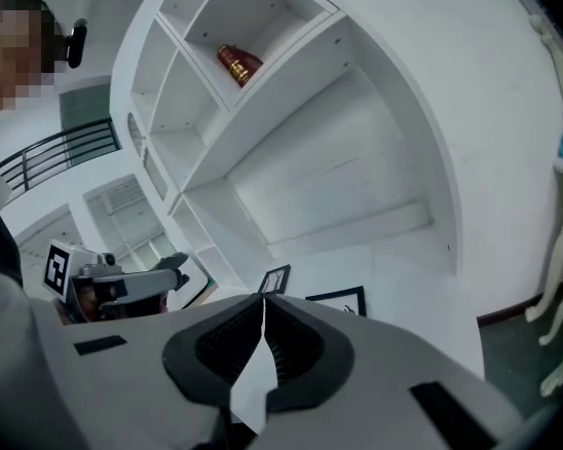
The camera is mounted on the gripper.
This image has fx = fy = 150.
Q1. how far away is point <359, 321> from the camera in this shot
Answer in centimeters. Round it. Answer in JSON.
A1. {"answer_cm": 7}

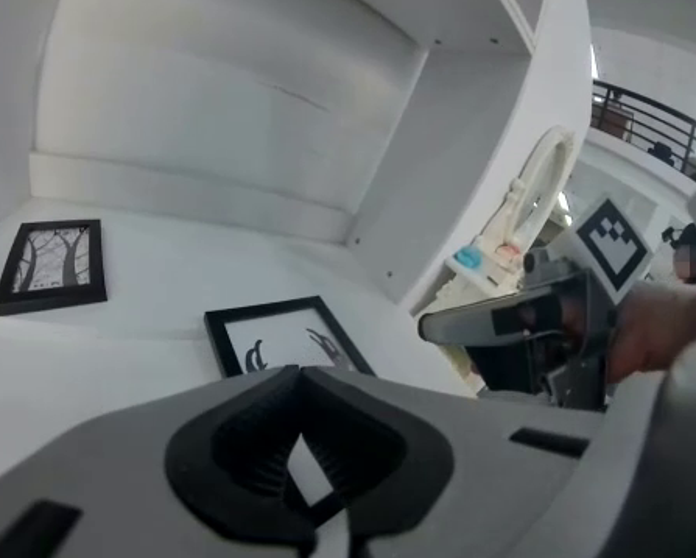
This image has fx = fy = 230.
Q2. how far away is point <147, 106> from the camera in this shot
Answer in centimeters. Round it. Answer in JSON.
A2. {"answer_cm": 23}

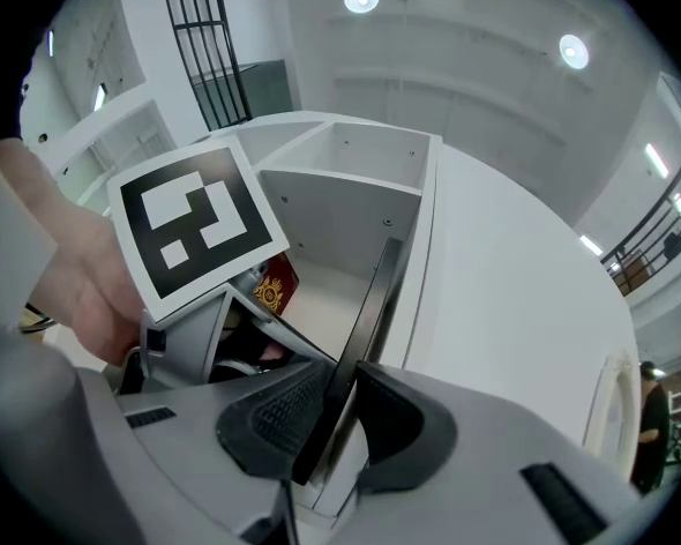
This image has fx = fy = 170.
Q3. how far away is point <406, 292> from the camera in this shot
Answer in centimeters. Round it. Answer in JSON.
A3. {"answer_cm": 13}

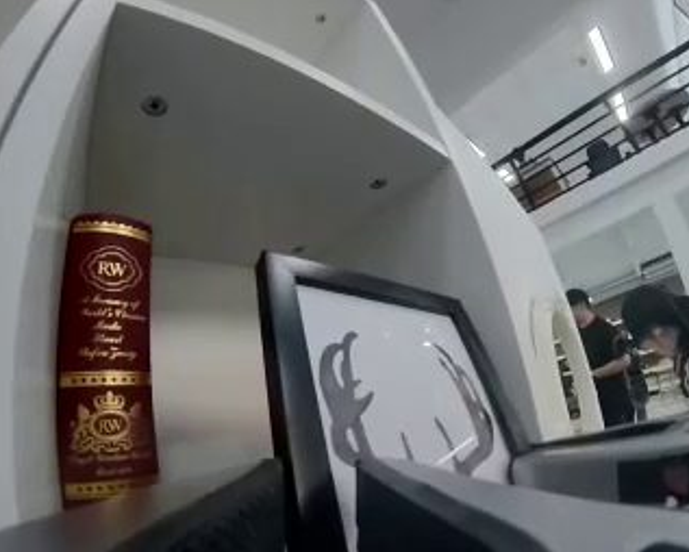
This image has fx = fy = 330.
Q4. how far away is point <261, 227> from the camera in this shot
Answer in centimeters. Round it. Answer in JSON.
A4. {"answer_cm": 31}

